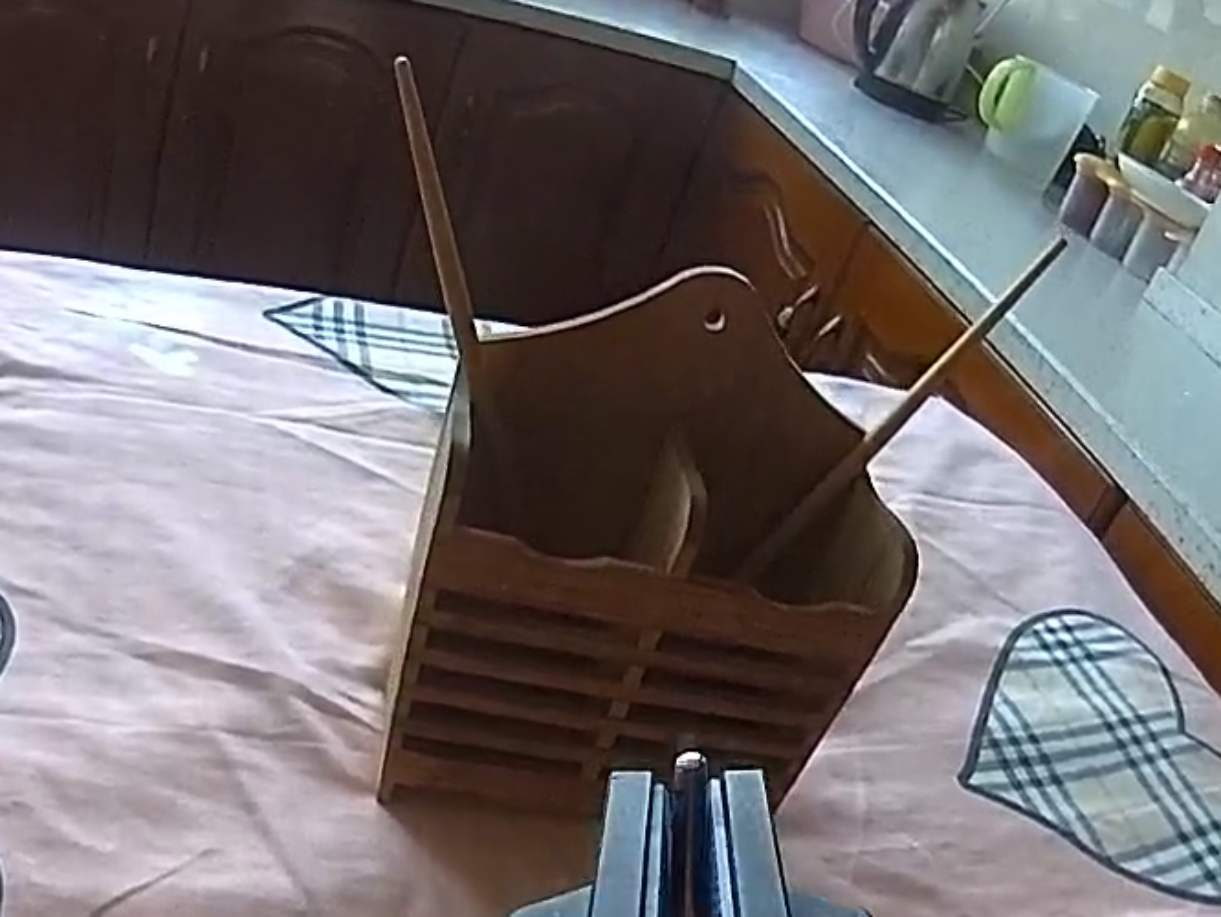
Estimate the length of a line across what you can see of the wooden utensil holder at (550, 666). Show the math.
Real size ≈ 15.0 cm
Edge pixels: (421, 519), (914, 582)
Size in pixels = √((914 − 421)² + (582 − 519)²) = 497 px
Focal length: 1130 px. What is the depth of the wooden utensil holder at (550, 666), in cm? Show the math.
Distance from the camera = focal length × real size ÷ size in pixels = 1130 × 15.0 ÷ 497 = 34.1 cm
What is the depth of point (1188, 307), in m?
1.09
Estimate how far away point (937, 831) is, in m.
0.45
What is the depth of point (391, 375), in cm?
58.1
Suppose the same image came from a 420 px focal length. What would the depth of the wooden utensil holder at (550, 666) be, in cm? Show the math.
Distance from the camera = focal length × real size ÷ size in pixels = 420 × 15.0 ÷ 497 = 12.7 cm
